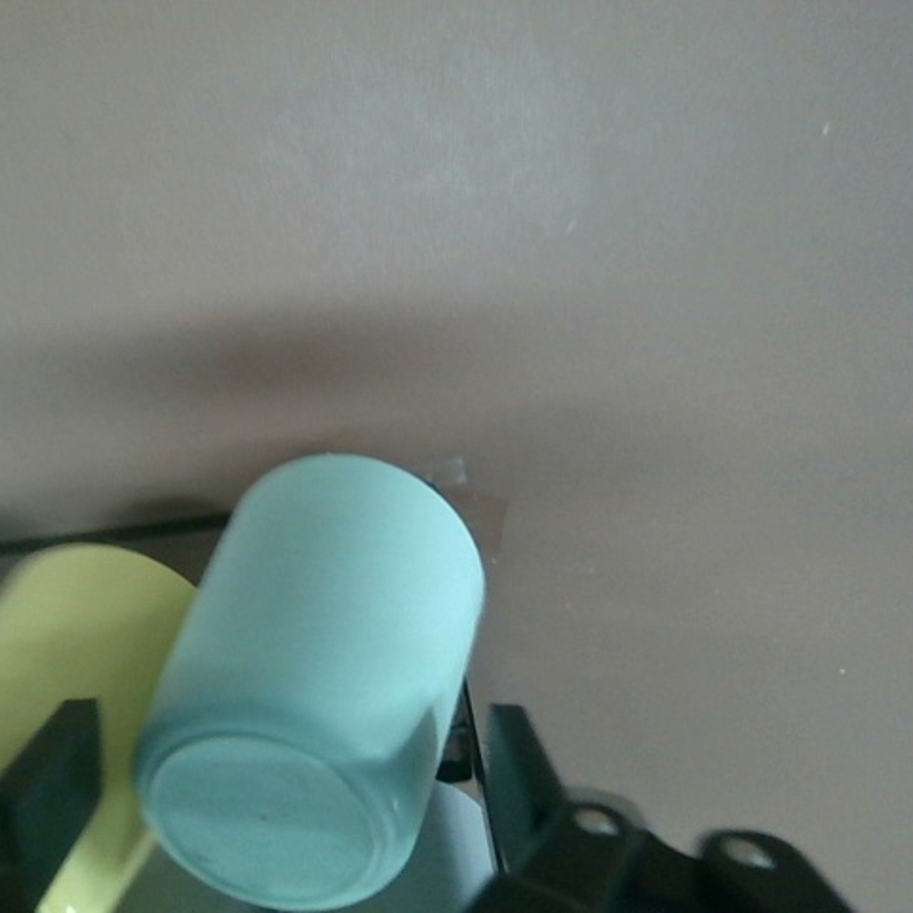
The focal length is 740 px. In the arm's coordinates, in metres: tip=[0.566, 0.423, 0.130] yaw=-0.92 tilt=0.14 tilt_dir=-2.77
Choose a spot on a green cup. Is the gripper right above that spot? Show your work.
Green cup: pixel (307, 706)
Spot straight below the gripper: (300, 727)
Gap right in the picture: about 0.004 m
Gap up in the picture: about 0.016 m
Picture right, in the arm's axes = (cos(yaw), sin(yaw)) = (cos(-0.92), sin(-0.92)) = (0.606, -0.796)
Picture up, in the arm's axes = (-sin(yaw), cos(yaw)) = (0.796, 0.606)
Move = gap right * picture right + gap up * picture up = 0.004 * (0.606, -0.796) + 0.016 * (0.796, 0.606) = (0.015, 0.007) m
Target = tip + move = (0.566, 0.423) + (0.015, 0.007) = (0.581, 0.430) m
Length of the move = sqrt(0.015^2 + 0.007^2) = 0.017 m
Lined up (within 0.02 m)? 0.017 < 0.02, so yes
